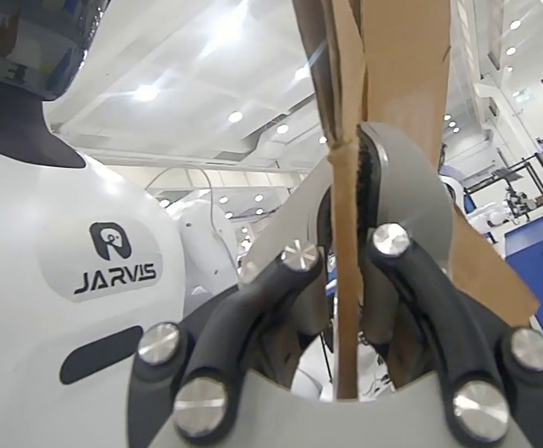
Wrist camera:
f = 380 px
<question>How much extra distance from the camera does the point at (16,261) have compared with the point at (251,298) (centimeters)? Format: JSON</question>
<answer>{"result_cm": 16.8}</answer>
